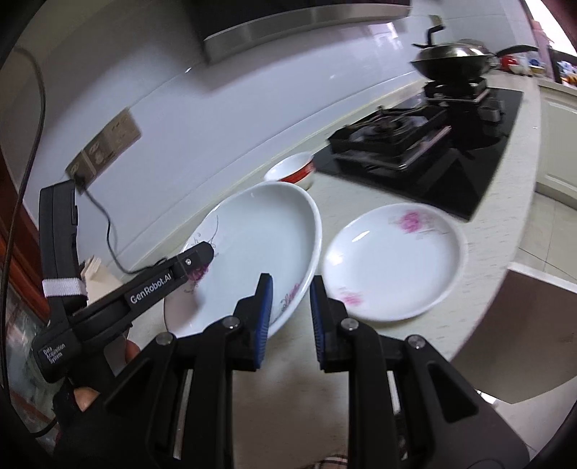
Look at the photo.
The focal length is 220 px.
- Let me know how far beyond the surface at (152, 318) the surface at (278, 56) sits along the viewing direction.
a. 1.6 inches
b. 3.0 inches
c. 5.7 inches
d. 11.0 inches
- c. 5.7 inches
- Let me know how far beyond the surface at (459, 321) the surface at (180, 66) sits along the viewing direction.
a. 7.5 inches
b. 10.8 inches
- b. 10.8 inches
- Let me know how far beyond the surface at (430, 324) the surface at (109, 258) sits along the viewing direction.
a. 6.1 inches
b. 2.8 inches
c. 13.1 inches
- c. 13.1 inches
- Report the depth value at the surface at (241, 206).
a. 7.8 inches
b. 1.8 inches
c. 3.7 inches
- a. 7.8 inches
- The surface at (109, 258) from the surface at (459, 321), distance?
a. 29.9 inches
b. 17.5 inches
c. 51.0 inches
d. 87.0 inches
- a. 29.9 inches
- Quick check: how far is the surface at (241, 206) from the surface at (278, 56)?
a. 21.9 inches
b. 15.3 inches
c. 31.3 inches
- a. 21.9 inches
